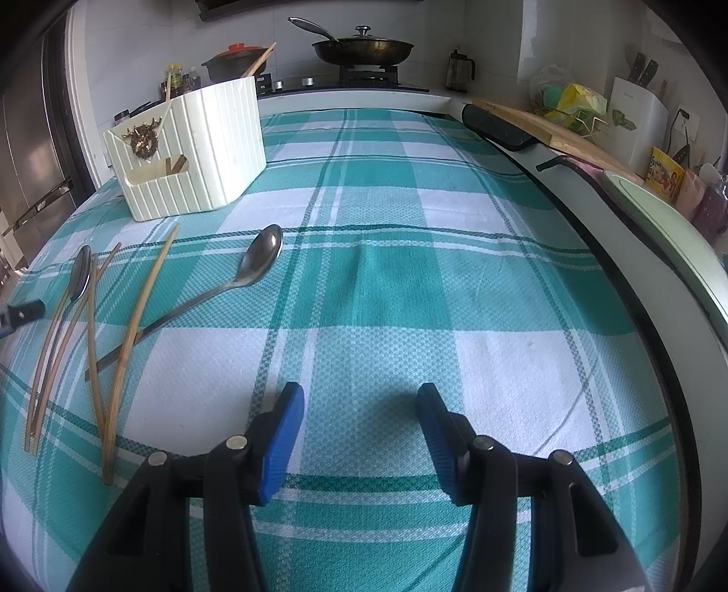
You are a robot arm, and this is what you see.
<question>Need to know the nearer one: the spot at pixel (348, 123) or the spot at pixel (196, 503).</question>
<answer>the spot at pixel (196, 503)</answer>
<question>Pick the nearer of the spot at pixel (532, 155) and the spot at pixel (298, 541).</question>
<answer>the spot at pixel (298, 541)</answer>
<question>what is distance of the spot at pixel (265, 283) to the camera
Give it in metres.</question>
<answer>about 0.170 m</answer>
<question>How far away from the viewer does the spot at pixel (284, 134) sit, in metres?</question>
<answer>about 0.410 m</answer>
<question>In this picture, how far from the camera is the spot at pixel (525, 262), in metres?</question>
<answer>about 0.183 m</answer>
